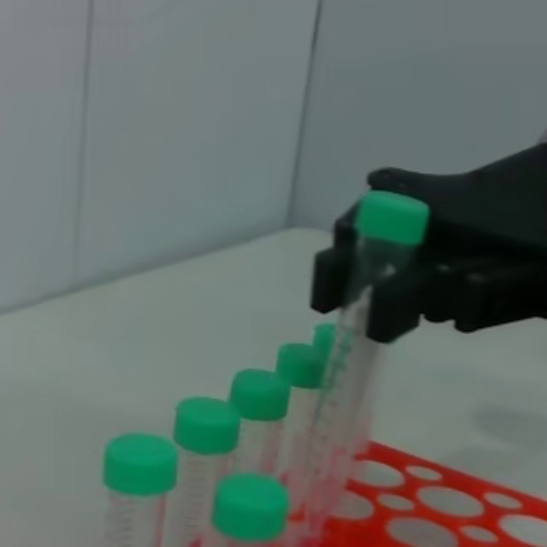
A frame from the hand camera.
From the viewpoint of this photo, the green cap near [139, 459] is 0.287 metres away.
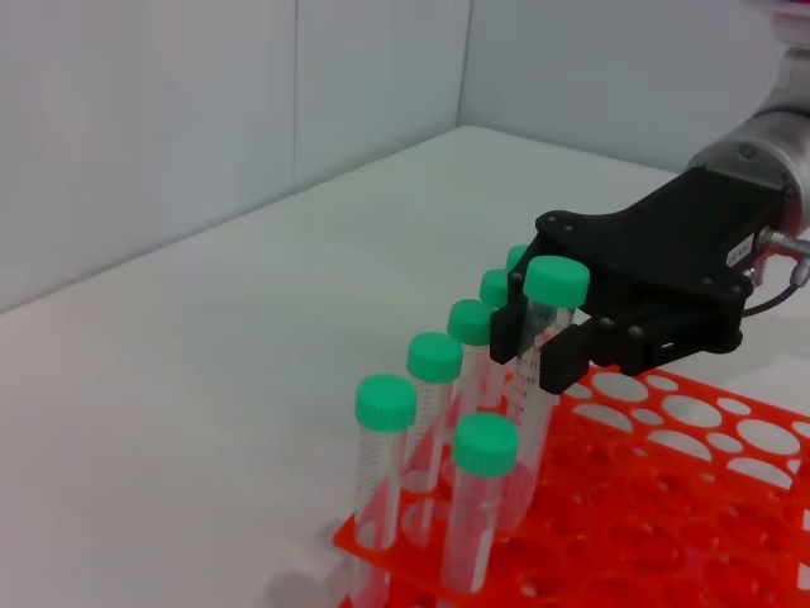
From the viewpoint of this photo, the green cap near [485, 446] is 0.245 metres away.
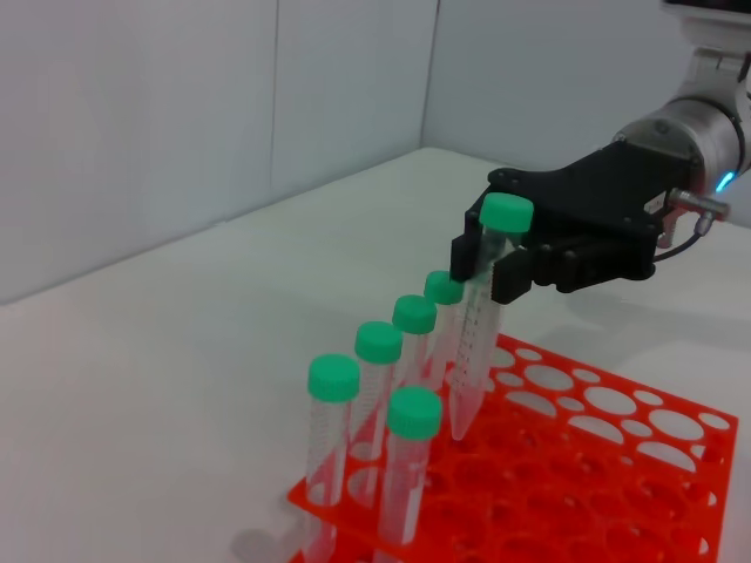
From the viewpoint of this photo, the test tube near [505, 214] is 0.334 metres away.
